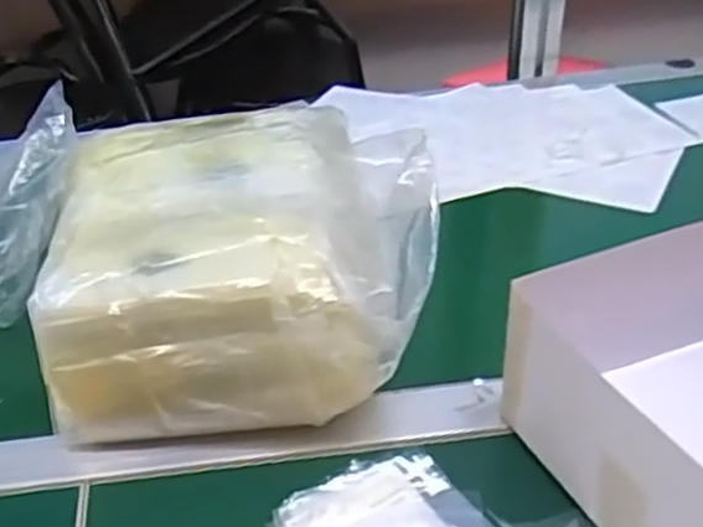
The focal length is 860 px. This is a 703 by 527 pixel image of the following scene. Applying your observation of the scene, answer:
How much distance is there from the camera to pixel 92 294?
0.453 meters

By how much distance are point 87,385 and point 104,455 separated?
0.201 ft

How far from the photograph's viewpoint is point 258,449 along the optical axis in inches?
20.21

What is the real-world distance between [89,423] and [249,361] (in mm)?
102

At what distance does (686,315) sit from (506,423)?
15.0 centimetres

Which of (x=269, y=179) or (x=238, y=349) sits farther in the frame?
(x=269, y=179)

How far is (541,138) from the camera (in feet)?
2.620

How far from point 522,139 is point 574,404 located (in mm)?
408

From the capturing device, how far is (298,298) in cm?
44.7

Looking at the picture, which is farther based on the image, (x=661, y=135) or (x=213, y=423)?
(x=661, y=135)

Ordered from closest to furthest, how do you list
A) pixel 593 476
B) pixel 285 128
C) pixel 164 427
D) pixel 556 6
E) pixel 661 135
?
pixel 593 476 → pixel 164 427 → pixel 285 128 → pixel 661 135 → pixel 556 6

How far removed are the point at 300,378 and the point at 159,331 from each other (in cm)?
8.1

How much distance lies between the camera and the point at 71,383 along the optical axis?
47.2cm

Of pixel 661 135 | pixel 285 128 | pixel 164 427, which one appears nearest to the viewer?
pixel 164 427

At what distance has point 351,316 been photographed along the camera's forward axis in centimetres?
46.0

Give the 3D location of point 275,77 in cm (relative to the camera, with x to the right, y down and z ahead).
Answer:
(-15.0, -36.0, 166.6)

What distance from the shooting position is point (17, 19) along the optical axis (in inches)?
65.28

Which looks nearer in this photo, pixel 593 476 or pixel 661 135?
pixel 593 476

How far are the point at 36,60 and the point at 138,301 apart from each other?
1119mm

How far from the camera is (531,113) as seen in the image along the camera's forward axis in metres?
0.845

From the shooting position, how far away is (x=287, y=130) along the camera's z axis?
0.562 m

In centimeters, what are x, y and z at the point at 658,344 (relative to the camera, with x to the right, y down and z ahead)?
(19.4, 5.2, 58.5)

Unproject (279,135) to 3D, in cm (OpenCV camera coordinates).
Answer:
(-4.7, -8.2, 55.3)
